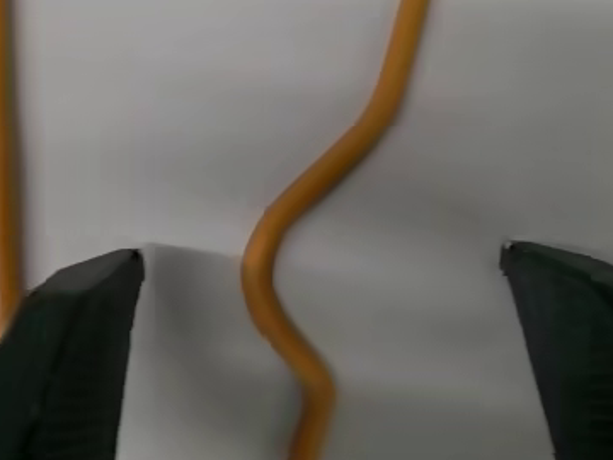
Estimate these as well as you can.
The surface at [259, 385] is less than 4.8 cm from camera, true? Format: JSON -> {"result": false}
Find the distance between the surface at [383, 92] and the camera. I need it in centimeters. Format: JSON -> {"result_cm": 11}
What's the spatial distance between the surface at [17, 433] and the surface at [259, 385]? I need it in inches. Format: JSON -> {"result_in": 2}
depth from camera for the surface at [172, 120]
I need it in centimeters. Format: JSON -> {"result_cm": 11}
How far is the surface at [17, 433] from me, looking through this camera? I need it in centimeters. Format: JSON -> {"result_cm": 6}
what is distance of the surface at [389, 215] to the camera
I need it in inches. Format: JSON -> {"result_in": 4}
